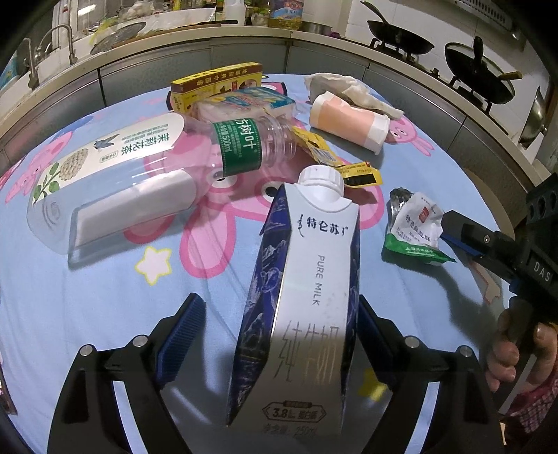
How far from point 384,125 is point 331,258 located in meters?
0.177

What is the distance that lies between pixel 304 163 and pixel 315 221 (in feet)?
0.369

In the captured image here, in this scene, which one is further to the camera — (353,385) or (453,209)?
(453,209)

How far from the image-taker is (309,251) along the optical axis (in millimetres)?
91

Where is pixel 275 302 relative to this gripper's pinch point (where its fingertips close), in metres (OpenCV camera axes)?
(0.000, -0.011, -0.051)

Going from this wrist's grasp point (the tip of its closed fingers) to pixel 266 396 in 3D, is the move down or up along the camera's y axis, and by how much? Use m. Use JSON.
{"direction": "down", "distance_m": 0.022}

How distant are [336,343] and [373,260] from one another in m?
0.094

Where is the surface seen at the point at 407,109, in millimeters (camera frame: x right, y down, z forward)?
(443, -435, 516)

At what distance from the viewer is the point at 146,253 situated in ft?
0.425

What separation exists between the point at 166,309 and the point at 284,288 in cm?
8.0

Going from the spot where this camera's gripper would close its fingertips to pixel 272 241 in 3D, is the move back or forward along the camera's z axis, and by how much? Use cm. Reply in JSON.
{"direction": "back", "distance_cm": 3.6}

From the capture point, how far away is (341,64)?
1.901ft

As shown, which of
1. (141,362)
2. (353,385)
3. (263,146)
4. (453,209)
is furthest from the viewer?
(453,209)

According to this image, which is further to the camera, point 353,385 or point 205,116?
point 205,116

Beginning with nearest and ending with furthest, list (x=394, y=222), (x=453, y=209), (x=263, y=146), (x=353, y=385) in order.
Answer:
(x=353, y=385) → (x=263, y=146) → (x=394, y=222) → (x=453, y=209)

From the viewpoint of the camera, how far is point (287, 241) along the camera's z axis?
0.092 m

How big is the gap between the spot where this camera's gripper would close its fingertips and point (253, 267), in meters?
0.023

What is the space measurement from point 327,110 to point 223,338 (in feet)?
0.738

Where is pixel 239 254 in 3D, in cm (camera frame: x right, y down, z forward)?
(-2.3, 1.0, 13.8)

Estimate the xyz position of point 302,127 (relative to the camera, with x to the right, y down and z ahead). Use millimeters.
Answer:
(32, -133, 229)

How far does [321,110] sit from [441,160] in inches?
9.43

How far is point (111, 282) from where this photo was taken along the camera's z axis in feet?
0.374

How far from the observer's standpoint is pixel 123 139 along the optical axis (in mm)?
95

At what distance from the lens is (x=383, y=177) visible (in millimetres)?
202

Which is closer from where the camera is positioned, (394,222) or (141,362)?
(141,362)

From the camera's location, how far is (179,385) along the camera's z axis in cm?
9.3

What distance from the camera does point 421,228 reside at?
0.162m
